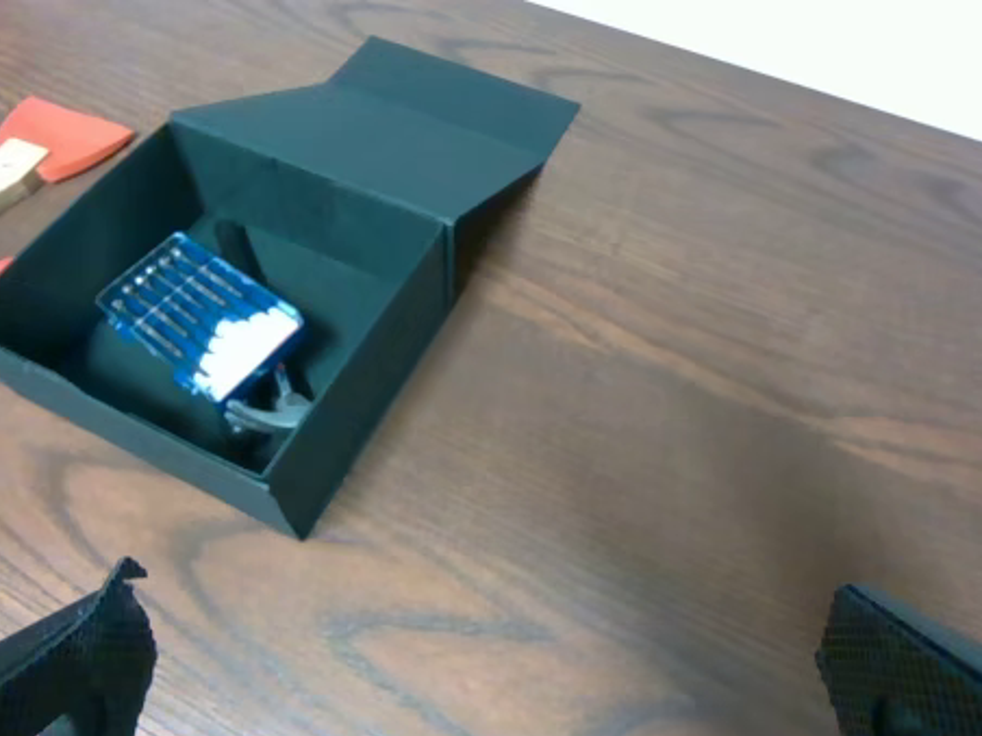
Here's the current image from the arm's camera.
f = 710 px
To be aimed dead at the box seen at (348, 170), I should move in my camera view up.
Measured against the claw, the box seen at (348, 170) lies left.
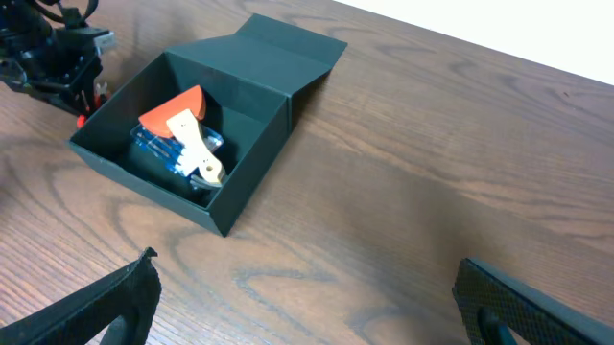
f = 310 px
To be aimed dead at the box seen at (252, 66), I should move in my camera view up.
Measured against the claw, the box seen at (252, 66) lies left.
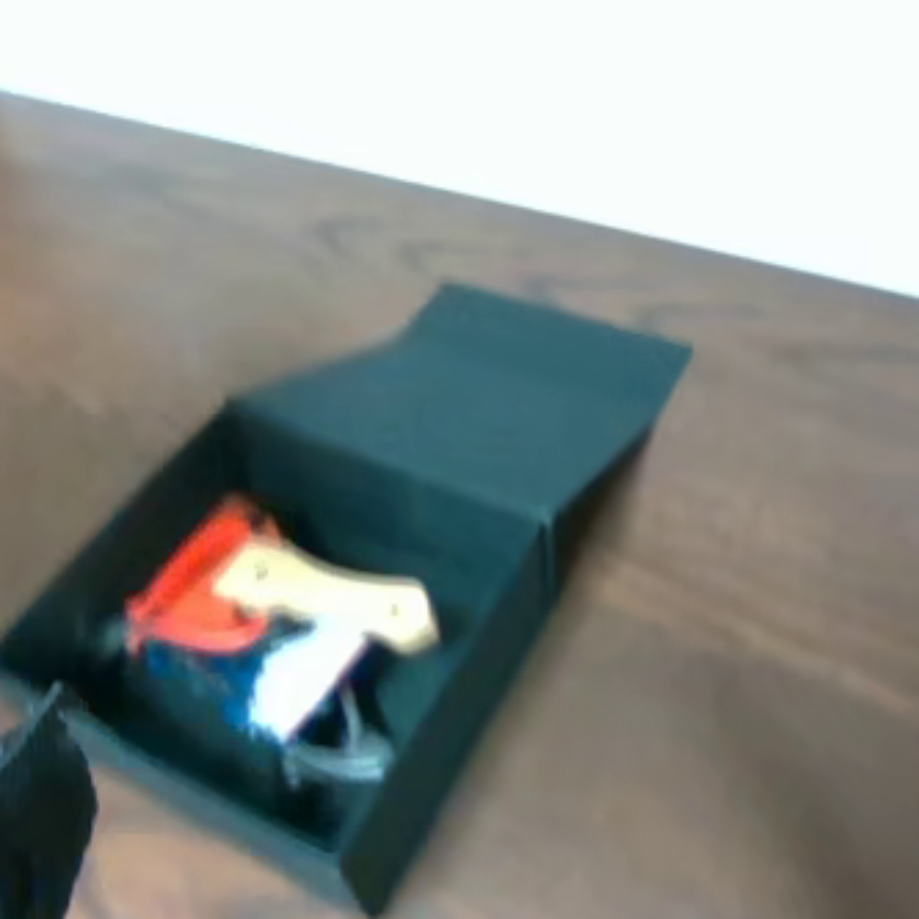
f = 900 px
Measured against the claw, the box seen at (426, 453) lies left.
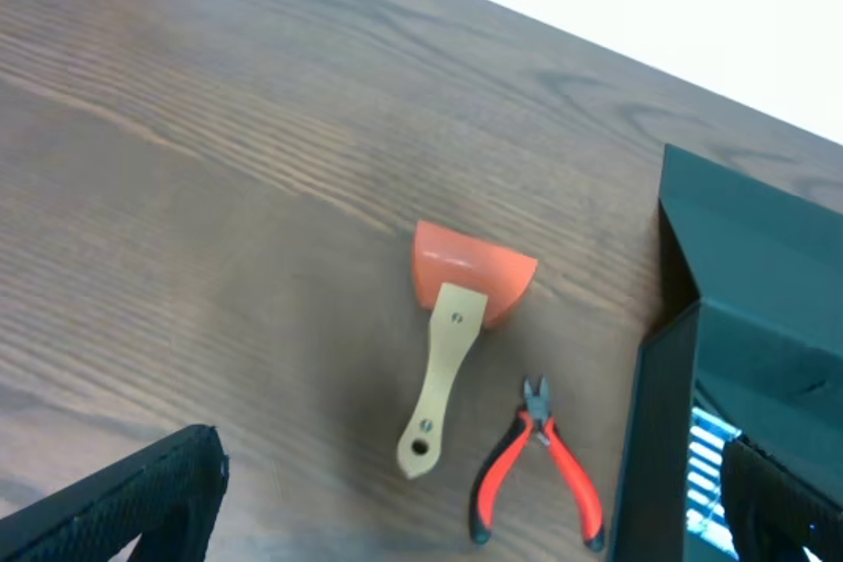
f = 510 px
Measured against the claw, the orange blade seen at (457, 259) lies left.
